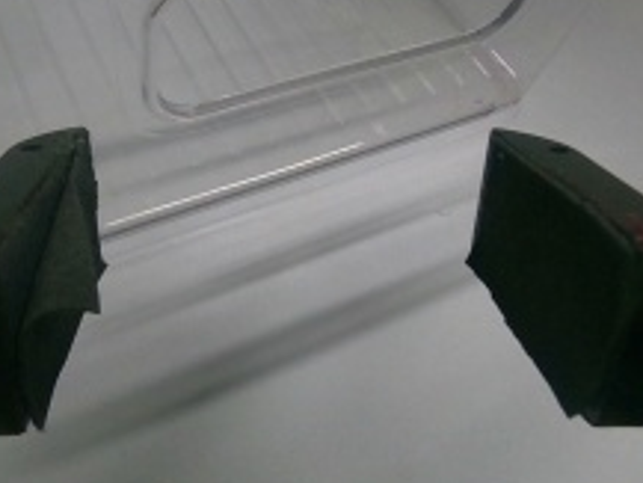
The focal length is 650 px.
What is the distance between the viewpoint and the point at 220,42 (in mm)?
181

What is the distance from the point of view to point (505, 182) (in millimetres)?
102

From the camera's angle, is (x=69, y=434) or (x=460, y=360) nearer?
(x=69, y=434)

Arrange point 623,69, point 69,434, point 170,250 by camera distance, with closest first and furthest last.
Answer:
point 69,434
point 170,250
point 623,69

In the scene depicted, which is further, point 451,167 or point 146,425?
point 451,167

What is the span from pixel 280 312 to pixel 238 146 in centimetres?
4.6

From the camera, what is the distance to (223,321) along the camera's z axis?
0.142 meters

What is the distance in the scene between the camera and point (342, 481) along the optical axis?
0.431 ft

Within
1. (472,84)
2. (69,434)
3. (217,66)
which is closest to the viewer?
(69,434)

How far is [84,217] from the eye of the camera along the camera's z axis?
3.63 inches

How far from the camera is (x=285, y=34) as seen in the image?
0.189 meters

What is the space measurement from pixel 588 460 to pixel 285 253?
80 millimetres

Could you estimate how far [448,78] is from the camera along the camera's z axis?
0.195m

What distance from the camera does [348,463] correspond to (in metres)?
0.133

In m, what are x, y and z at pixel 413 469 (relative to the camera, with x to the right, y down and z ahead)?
(0.018, 0.047, 0.136)

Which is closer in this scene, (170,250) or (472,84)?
(170,250)

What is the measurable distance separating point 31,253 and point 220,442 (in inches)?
2.62

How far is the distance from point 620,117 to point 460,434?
118 millimetres

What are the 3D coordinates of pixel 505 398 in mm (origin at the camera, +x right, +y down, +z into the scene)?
(40, 35, 150)

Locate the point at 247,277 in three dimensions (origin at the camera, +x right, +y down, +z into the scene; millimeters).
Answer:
(-17, 8, 148)

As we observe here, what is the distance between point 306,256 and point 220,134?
1.56 inches

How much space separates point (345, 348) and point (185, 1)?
113 millimetres

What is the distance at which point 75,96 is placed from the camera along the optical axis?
0.148 metres
